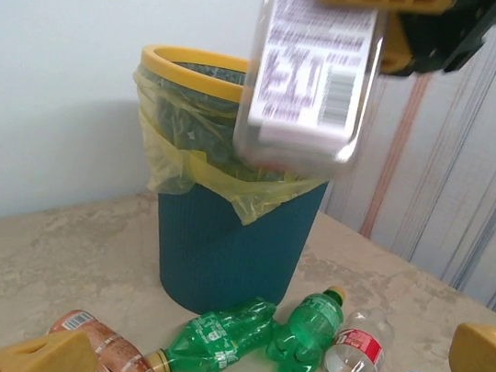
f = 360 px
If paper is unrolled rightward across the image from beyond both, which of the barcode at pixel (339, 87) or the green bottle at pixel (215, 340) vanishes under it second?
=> the barcode
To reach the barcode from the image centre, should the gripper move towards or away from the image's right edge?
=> towards
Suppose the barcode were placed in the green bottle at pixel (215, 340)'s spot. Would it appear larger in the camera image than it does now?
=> no
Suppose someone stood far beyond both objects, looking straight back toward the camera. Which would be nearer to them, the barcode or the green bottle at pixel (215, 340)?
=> the green bottle
